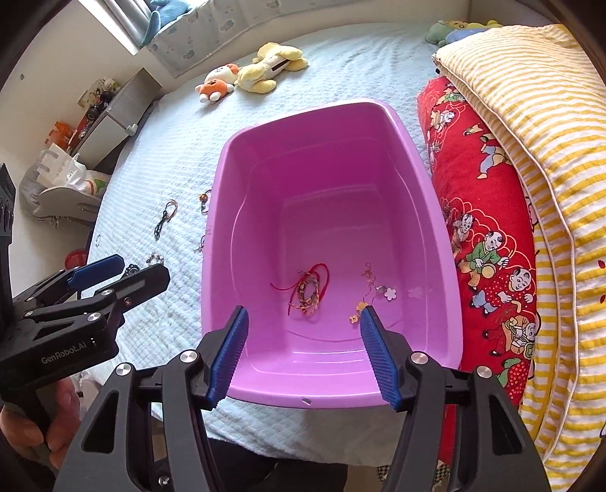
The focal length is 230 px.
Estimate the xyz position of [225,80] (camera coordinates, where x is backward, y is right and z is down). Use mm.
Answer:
(-649, -299, -672)

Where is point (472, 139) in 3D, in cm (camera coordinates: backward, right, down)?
(-19.6, 19.9, -14.2)

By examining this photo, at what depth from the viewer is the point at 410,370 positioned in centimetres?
7.0

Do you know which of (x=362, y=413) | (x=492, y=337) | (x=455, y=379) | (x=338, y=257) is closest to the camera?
(x=455, y=379)

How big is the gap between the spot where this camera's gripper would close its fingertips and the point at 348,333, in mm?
255

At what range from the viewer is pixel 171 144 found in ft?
2.272

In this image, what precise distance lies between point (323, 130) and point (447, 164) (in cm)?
18.2

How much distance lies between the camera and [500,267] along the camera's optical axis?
0.155 m

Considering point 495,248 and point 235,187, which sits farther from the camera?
point 235,187

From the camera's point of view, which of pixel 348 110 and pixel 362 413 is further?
pixel 362 413

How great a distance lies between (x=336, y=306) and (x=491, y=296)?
9.83 inches

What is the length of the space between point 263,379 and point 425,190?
0.261 meters

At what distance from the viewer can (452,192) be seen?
23.2cm

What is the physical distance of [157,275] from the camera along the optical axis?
12.3 centimetres

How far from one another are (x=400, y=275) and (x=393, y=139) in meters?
0.209

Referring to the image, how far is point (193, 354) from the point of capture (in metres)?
0.074

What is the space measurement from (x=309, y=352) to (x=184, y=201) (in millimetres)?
498

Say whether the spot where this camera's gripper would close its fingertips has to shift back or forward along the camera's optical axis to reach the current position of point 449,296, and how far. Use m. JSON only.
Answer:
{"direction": "forward", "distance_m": 0.040}

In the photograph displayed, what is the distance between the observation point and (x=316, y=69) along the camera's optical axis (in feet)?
1.923

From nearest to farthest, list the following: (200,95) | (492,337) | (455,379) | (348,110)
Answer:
1. (455,379)
2. (492,337)
3. (348,110)
4. (200,95)

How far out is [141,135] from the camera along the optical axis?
2.768 ft

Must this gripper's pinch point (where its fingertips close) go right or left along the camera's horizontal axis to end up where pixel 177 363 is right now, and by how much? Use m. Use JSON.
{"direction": "left", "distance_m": 0.047}

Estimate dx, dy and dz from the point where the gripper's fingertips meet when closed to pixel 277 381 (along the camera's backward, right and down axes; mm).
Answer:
(-95, -30, 95)

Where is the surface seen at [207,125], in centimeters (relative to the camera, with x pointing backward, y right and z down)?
(-64.8, -33.0, -45.3)

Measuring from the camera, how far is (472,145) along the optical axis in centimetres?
19.7

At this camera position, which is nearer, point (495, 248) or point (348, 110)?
point (495, 248)

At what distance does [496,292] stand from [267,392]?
231 millimetres
